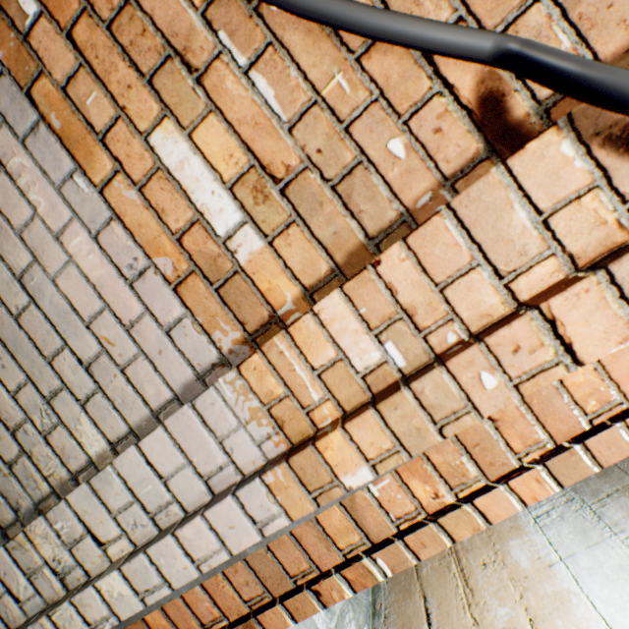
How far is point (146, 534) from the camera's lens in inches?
31.6

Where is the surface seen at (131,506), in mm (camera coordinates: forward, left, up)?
(801, 467, -489)

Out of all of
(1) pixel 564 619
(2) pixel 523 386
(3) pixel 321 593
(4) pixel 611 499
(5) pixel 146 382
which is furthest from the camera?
(4) pixel 611 499

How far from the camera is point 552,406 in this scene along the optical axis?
2.67 feet

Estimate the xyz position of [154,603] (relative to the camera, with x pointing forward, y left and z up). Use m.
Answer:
(1.05, 0.53, -0.97)

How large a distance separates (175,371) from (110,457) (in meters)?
0.36

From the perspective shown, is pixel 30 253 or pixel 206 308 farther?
pixel 30 253

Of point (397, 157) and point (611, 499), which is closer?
point (397, 157)

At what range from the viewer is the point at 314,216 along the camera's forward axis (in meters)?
0.71

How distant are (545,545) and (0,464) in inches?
115

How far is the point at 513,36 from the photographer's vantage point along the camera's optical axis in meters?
0.52

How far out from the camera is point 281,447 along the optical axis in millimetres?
700

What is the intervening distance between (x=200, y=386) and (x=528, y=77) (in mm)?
926

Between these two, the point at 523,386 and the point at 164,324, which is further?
the point at 164,324

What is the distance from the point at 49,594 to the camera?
35.1 inches

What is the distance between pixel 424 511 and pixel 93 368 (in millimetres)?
1027

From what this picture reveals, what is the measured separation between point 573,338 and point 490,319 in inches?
4.6

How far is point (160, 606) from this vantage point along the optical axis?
1046mm

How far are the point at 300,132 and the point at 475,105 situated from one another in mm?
345

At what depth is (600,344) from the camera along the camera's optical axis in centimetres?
48

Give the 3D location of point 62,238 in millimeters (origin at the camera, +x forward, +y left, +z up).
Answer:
(849, 680, 206)

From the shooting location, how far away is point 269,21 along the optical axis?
0.65 m

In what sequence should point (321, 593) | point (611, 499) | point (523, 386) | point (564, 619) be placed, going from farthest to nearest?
1. point (611, 499)
2. point (564, 619)
3. point (321, 593)
4. point (523, 386)
